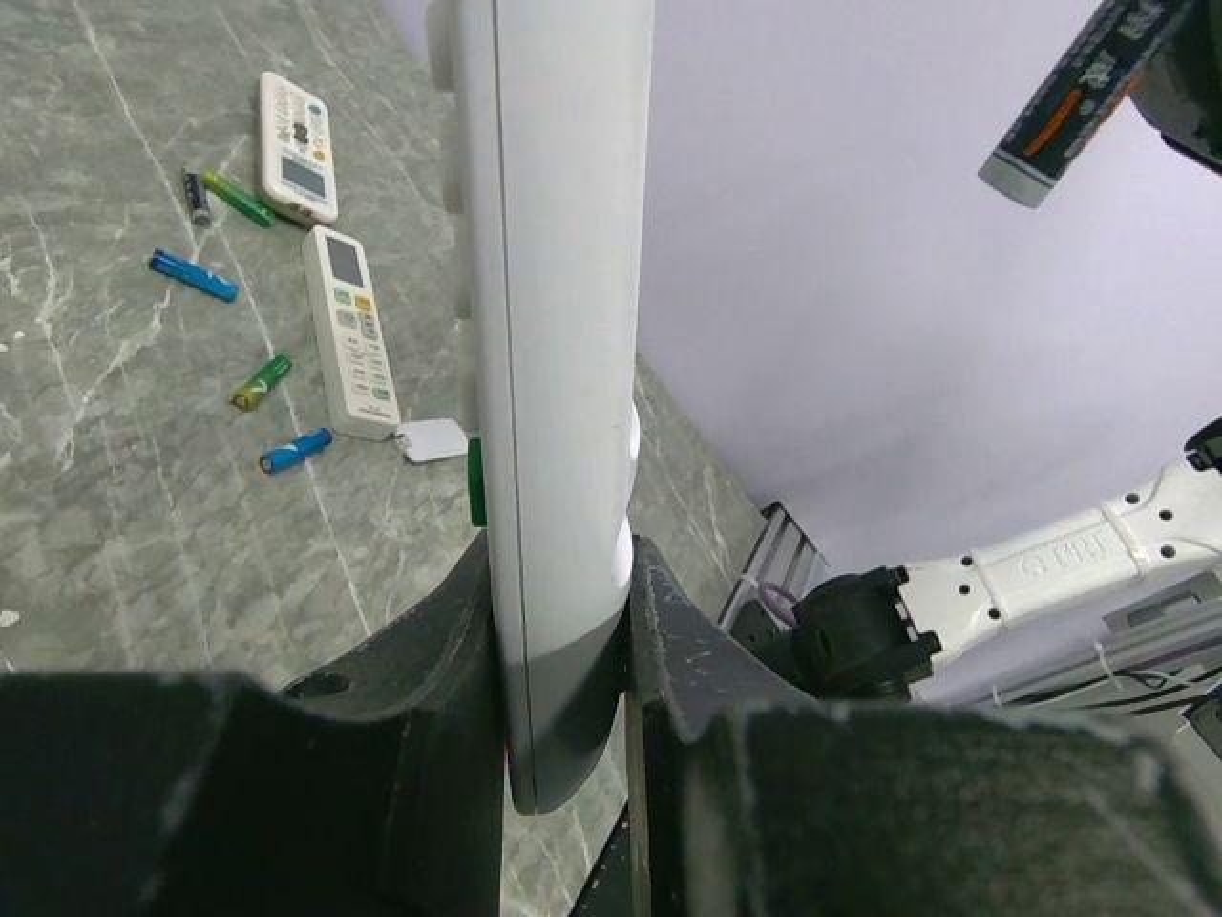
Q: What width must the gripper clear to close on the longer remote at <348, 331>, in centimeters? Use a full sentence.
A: The estimated width of the longer remote at <348, 331> is 3.8 cm.
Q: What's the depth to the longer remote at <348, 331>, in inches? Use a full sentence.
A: From the viewpoint of this photo, the longer remote at <348, 331> is 17.4 in away.
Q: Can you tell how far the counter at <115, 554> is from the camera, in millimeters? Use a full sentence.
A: Measured from the camera, the counter at <115, 554> is 302 mm away.
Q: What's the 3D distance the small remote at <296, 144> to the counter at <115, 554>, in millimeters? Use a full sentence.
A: The distance from the small remote at <296, 144> to the counter at <115, 554> is 320 mm.
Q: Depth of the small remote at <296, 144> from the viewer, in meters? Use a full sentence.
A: Relative to the camera, the small remote at <296, 144> sits at a depth of 0.498 m.
